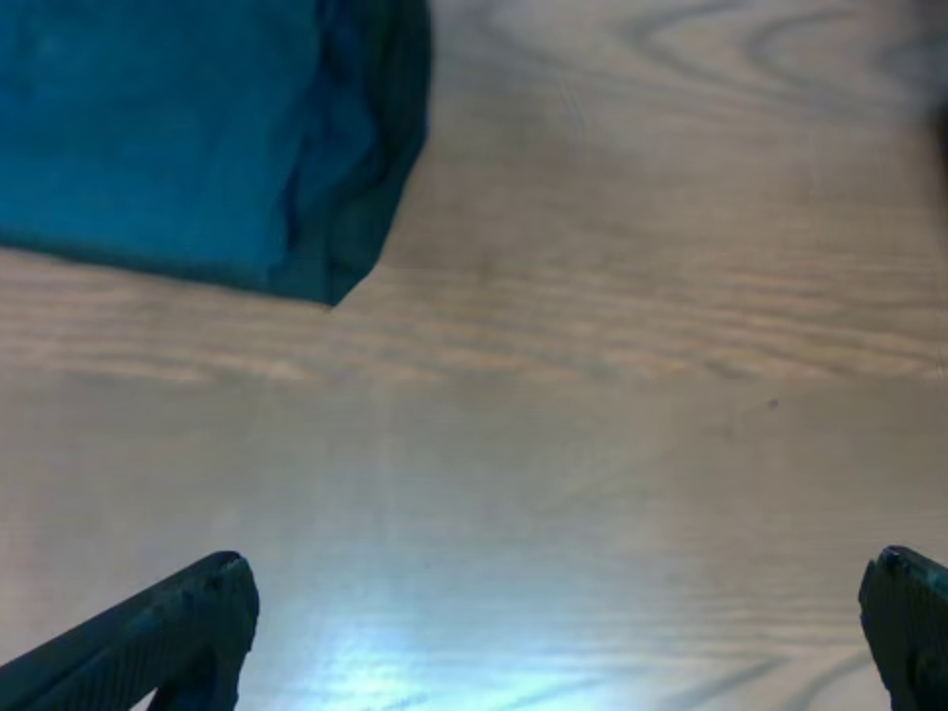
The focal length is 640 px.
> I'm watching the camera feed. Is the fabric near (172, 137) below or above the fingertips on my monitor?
above
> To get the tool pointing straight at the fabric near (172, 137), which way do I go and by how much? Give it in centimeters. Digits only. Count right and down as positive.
(-19.4, -3.1)
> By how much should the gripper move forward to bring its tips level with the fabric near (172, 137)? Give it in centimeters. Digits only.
26.2
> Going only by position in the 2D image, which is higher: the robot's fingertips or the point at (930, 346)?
the point at (930, 346)
